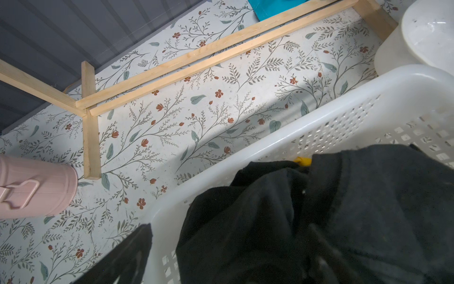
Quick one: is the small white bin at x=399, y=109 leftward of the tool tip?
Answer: nope
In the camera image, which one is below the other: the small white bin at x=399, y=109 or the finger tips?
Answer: the finger tips
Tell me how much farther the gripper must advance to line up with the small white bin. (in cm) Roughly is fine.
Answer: 12
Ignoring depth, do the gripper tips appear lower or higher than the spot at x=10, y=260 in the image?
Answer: higher
